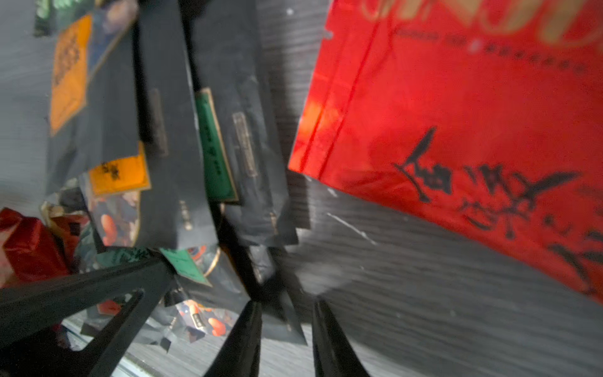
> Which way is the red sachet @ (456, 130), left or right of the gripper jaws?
Pretty sure it's right.
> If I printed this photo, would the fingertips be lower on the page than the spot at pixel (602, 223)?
Yes.
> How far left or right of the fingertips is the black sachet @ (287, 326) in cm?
It's 0.3 cm to the left.
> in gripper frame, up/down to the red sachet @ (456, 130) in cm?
Looks like 7.7 cm up.
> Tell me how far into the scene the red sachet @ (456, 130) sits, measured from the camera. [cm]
Around 4.9 cm.
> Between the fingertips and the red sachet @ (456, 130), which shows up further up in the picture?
In the picture, the red sachet @ (456, 130) appears further up.
